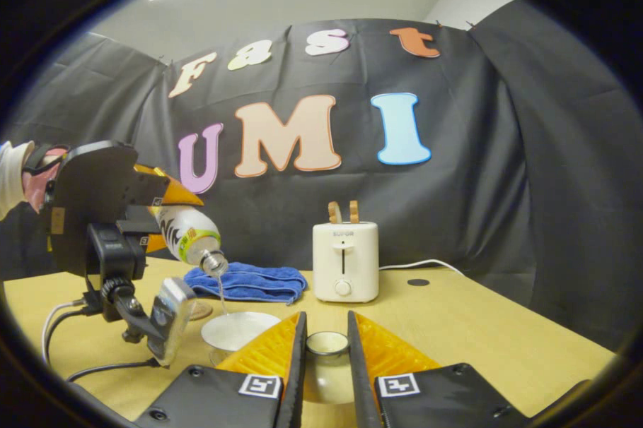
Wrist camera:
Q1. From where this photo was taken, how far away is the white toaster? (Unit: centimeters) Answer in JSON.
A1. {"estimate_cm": 42.5}

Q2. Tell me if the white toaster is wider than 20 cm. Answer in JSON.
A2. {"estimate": false}

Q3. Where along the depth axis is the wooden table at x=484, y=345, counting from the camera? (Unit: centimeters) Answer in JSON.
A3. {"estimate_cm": 20.4}

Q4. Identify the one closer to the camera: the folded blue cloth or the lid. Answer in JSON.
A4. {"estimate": "lid"}

